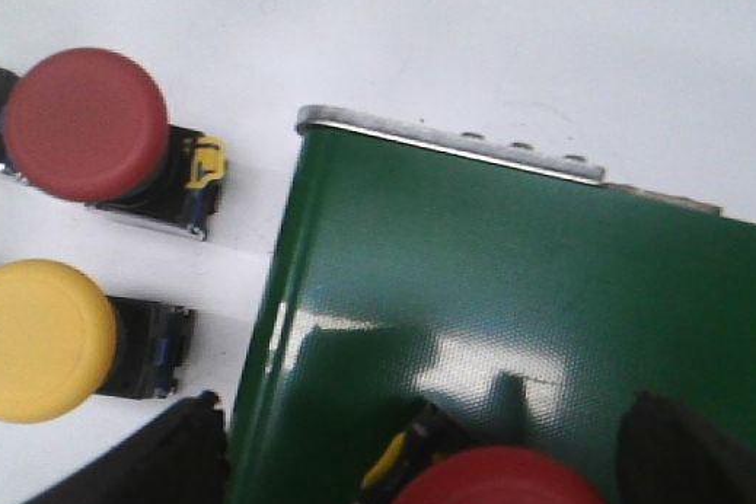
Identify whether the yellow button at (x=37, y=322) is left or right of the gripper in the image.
Left.
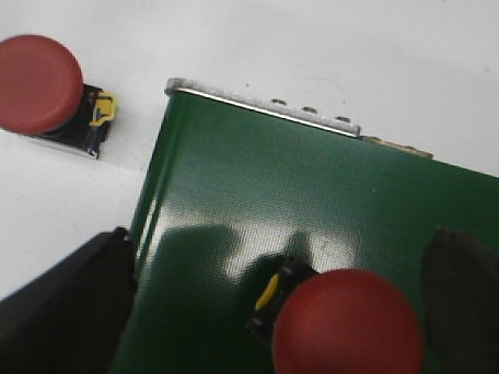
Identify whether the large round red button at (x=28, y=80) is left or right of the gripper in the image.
Left.
